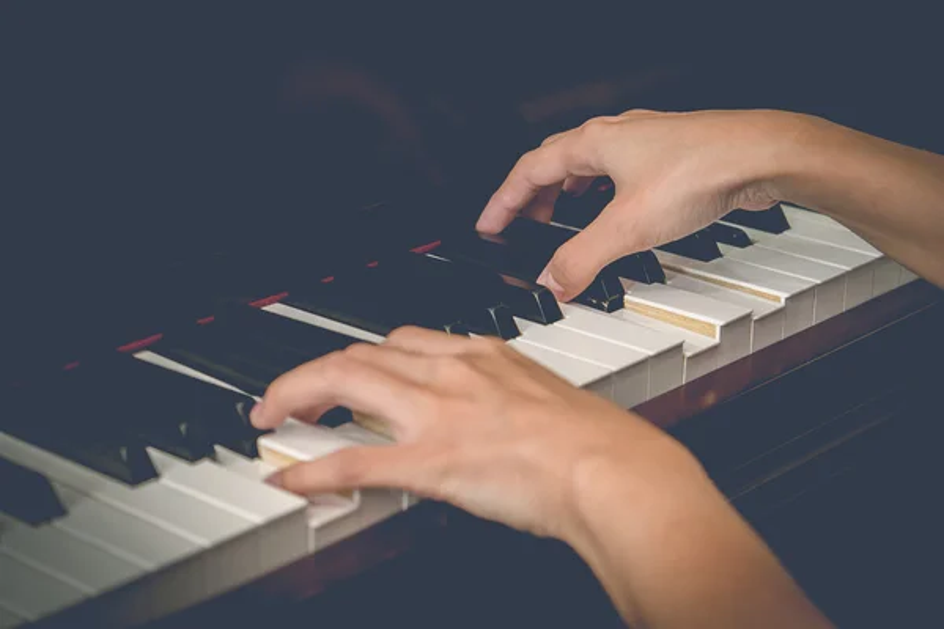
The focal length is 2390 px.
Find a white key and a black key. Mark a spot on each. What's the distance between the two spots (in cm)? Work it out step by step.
White key: at (752, 285), depth ≈ 100.7 cm
Black key: at (376, 304), depth ≈ 95.4 cm
Difference across the image ≈ 15.7 cm
Depth difference = 100.7 - 95.4 = 5.3 cm
Distance = sqrt(difference across the image^2 + depth difference^2) = sqrt(15.7^2 + 5.3^2) = 16.6 cm
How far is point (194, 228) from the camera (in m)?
0.939
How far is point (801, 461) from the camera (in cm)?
108.6
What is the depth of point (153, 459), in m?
0.822
